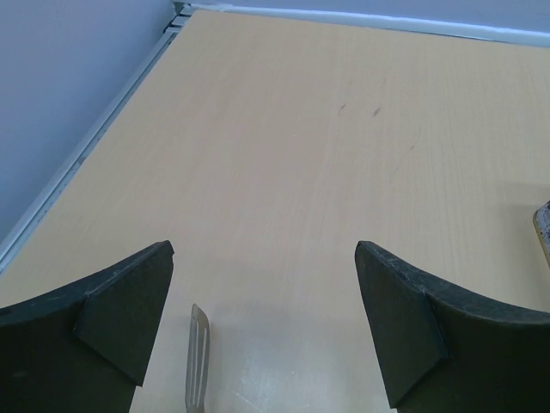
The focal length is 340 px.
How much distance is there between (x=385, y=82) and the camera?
1.160 feet

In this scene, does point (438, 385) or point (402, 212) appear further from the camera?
point (402, 212)

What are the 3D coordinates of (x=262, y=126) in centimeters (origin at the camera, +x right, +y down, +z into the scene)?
(-1.4, -8.0, 32.1)

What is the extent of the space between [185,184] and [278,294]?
0.12 m

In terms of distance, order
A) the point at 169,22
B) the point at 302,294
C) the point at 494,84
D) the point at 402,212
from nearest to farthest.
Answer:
the point at 302,294 → the point at 402,212 → the point at 494,84 → the point at 169,22

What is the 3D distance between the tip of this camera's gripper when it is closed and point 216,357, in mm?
101

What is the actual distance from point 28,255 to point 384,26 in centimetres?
45.6

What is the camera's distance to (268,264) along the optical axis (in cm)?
24.3

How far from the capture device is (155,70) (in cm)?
37.5

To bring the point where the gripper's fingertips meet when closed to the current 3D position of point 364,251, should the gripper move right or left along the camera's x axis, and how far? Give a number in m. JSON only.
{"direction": "right", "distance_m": 0.042}

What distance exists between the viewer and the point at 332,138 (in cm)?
31.0

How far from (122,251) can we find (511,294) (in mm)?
278

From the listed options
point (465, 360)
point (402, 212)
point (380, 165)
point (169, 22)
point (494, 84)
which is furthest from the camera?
point (169, 22)

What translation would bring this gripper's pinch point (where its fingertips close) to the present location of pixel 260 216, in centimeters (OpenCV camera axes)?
(-0.7, -1.2, 11.6)

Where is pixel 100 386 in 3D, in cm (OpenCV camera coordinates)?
(-4.8, 4.7, 9.0)

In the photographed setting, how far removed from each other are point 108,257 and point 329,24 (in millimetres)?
371

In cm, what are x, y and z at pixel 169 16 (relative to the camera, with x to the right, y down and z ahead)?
(-15.7, -28.2, 48.4)

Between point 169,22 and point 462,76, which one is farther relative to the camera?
point 169,22

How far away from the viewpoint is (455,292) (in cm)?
8.7

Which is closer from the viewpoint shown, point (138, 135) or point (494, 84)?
point (138, 135)

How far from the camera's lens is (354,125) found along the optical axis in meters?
0.32

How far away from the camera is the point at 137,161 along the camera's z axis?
301 mm

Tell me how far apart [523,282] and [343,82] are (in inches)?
9.68

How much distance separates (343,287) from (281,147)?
0.14m

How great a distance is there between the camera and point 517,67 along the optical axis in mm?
362

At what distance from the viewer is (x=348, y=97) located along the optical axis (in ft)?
1.12

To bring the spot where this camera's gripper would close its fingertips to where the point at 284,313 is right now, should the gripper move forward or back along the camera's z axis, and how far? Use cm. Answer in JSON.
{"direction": "forward", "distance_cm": 7.3}
